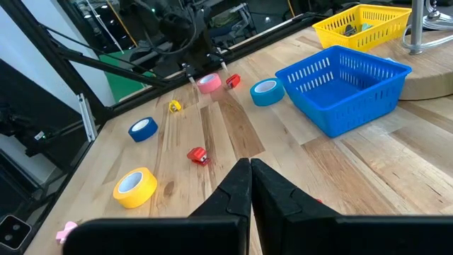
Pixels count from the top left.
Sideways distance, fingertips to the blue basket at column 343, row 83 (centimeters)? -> 17.6 centimeters to the right.
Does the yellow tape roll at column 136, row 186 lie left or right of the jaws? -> Left.
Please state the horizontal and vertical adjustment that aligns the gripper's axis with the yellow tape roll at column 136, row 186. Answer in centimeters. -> 14.7 centimeters to the left, then 14.0 centimeters down.
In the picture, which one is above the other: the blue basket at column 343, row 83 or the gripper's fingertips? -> The blue basket at column 343, row 83.
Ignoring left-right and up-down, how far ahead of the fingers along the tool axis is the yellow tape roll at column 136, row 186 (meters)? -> ~0.183 meters.
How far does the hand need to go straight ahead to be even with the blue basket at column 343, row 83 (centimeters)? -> ~28.0 centimeters.
